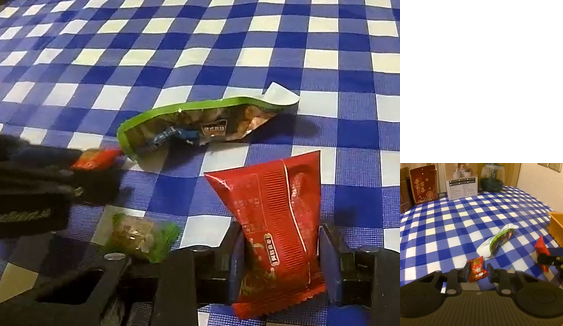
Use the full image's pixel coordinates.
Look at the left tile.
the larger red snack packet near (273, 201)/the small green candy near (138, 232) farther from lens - The small green candy
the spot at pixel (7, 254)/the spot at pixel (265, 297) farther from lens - The spot at pixel (7, 254)
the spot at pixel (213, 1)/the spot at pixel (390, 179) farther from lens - The spot at pixel (213, 1)
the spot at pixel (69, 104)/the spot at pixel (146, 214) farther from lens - The spot at pixel (69, 104)
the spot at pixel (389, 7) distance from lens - 32.2cm
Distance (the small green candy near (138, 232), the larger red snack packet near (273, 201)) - 9.2cm
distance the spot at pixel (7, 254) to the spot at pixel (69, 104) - 13.8cm
